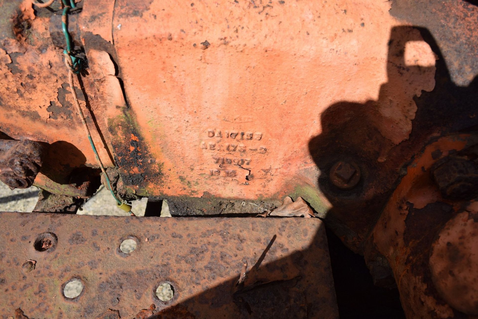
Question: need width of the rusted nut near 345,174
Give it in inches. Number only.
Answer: 1.0

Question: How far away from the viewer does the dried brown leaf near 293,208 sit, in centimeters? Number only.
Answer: 34.1

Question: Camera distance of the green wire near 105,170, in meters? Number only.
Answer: 0.358

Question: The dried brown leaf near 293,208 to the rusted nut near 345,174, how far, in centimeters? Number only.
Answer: 5.7

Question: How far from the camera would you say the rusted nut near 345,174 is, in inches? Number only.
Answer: 12.4

